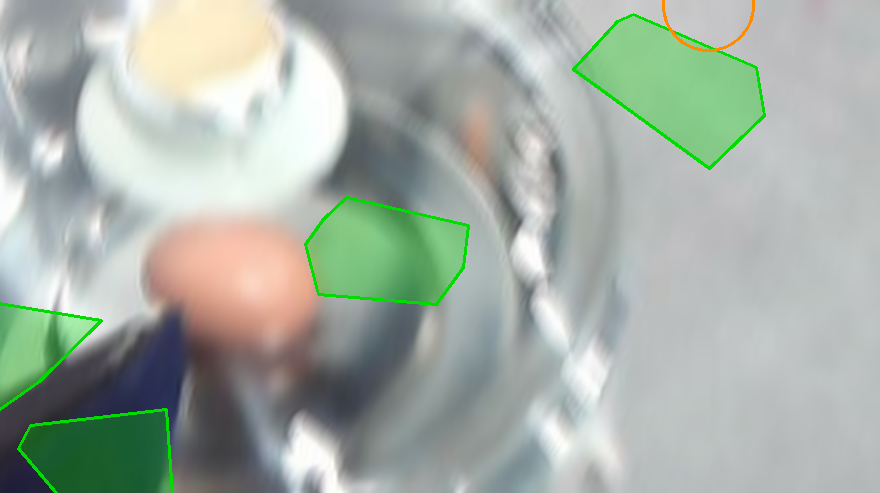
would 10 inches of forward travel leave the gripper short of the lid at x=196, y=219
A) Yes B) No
B) No
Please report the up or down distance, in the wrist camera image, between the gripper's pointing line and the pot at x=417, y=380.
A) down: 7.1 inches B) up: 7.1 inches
A) down: 7.1 inches
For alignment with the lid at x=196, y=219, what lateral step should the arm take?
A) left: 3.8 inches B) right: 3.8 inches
A) left: 3.8 inches
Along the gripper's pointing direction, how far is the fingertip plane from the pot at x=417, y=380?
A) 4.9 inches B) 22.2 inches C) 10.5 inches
C) 10.5 inches
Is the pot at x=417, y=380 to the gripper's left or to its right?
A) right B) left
B) left
